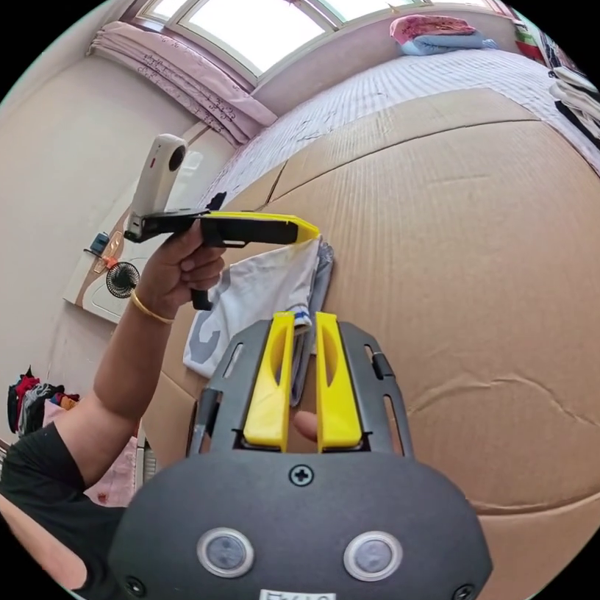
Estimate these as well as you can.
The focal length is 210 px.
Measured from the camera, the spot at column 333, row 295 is 27 cm away.
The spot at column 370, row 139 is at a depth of 40 cm.
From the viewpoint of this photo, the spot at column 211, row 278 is 23 cm away.
